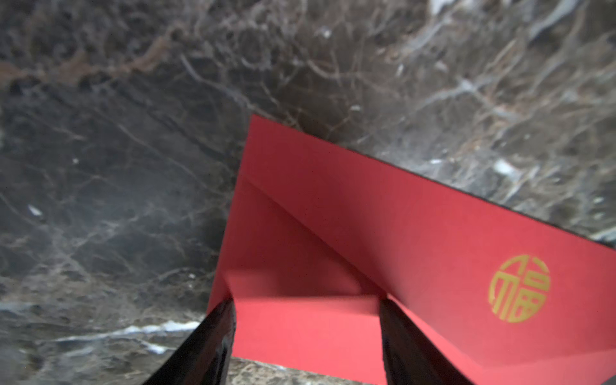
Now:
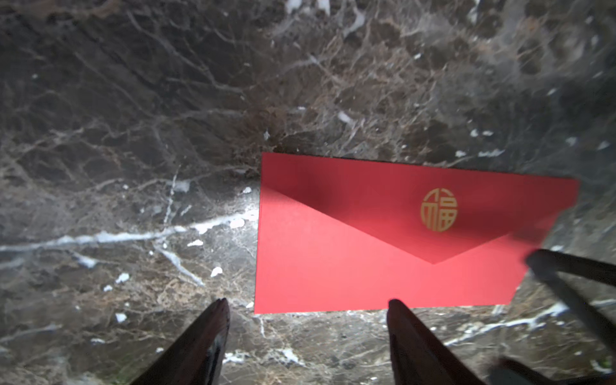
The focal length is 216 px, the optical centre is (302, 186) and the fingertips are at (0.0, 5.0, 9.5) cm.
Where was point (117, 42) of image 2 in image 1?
[170, 103]
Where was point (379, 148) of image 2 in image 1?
[555, 205]
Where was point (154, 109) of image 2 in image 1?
[222, 184]
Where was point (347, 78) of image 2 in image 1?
[522, 107]
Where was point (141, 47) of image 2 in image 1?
[202, 104]
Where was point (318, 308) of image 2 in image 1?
out of view
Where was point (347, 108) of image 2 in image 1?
[512, 153]
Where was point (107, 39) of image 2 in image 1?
[156, 100]
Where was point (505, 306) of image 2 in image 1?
out of view
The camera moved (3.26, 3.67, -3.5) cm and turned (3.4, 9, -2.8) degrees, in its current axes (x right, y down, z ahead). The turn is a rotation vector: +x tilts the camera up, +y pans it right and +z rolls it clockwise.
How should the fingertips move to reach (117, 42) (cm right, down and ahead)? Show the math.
Same point in image 1: (170, 103)
Lens distortion: small, but non-square pixels can throw off triangulation
Estimated depth ≈ 9.2 cm
Right of the camera ≈ -7.9 cm
Down from the camera ≈ -5.8 cm
Offset = (right, down, depth) − fingertips = (-7.9, -5.8, 9.2) − (0.0, 5.0, 9.5) = (-7.9, -10.8, -0.3) cm
Is that point where the fingertips would close? no
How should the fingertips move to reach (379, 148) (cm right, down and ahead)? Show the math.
Same point in image 1: (555, 205)
Lens distortion: small
With the camera's turn undone = (555, 205) rotated by (-3.4, -9, 2.8) degrees = (487, 224)
Parallax in x = 487 − 379 = 108 px
Pixels from centre = 487 − 302 = 185 px
Depth = (focal length × move right − pixels from centre × move ahead) ÷ parallax = (216 × 3.26 − 185 × (-3.5)) ÷ 108 = (704.16 − (-647.5)) ÷ 108 = 1351.66 ÷ 108 = 12.5 cm
Right of the camera = (x − centre x) × depth ÷ focal length = (379 − 302) × 12.5 ÷ 216 = 4.5 cm
Down from the camera = (y − centre y) × depth ÷ focal length = (148 − 186) × 12.5 ÷ 216 = -2.2 cm
Offset = (right, down, depth) − fingertips = (4.5, -2.2, 12.5) − (0.0, 5.0, 9.5) = (4.5, -7.2, 3.0) cm
Is that point where the fingertips would close? no
